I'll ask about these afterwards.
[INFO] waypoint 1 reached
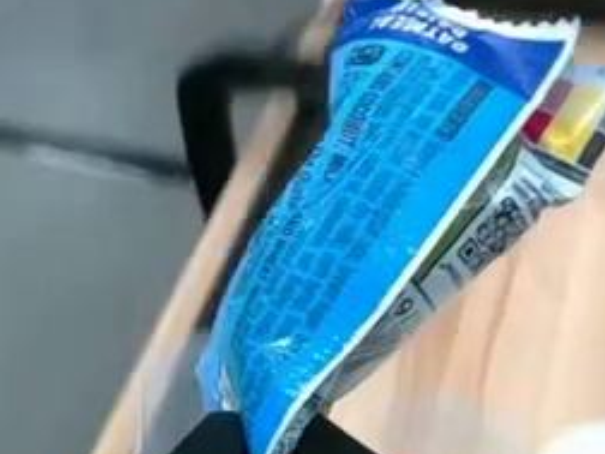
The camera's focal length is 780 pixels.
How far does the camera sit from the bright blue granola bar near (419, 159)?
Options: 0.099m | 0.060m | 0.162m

0.099m

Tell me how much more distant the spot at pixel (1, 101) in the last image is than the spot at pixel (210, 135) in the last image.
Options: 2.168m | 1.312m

1.312m

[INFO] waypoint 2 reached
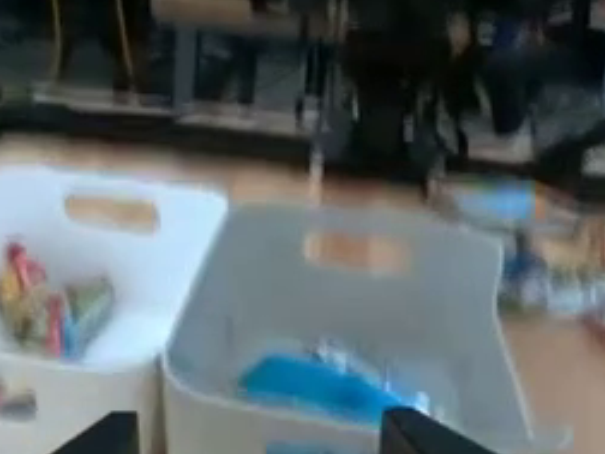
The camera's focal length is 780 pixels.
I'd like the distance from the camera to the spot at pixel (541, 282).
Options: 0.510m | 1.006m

0.510m

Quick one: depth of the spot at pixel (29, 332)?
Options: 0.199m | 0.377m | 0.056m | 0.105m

0.377m

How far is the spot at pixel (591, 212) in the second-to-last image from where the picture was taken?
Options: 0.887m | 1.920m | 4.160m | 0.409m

0.409m

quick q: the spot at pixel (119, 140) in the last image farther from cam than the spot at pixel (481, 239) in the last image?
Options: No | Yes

Yes

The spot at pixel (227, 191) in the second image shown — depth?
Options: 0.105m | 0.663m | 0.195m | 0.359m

0.663m

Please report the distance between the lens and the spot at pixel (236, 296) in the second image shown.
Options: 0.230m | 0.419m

0.419m

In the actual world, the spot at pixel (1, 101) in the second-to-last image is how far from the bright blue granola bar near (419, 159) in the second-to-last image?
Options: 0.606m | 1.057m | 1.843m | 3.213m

1.843m

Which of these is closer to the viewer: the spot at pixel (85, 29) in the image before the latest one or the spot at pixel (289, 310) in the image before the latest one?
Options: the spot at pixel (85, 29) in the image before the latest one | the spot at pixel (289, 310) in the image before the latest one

the spot at pixel (289, 310) in the image before the latest one

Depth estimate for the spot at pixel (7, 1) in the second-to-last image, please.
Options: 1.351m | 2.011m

2.011m

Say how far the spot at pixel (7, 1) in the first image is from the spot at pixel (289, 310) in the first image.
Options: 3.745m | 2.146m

2.146m

